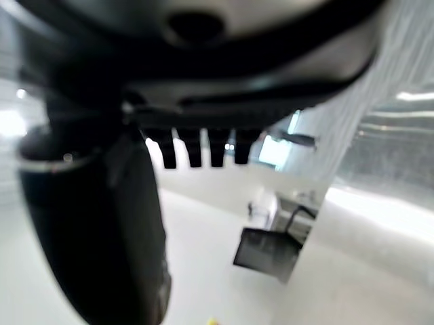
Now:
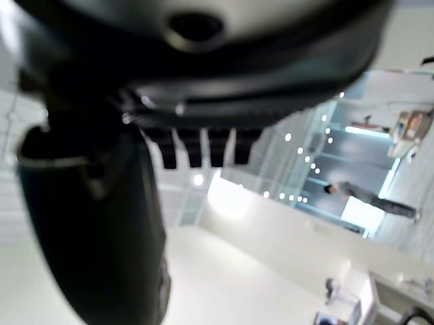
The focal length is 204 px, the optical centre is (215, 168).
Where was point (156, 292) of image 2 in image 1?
on the gripper
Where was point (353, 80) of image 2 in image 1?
on the gripper
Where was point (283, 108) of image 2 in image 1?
on the gripper
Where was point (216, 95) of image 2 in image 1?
on the gripper
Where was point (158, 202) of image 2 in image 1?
on the gripper
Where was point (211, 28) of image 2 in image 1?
on the gripper
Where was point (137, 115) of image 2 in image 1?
on the gripper
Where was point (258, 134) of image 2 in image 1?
on the gripper
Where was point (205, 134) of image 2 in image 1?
on the gripper
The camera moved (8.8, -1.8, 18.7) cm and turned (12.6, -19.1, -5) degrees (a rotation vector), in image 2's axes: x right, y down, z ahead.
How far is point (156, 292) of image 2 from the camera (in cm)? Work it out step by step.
Same point in image 1: it moves with the camera, so can't triangulate
Estimated depth ≈ 7.6 cm
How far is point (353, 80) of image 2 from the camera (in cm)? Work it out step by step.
Same point in image 1: it moves with the camera, so can't triangulate
Estimated depth ≈ 5.5 cm
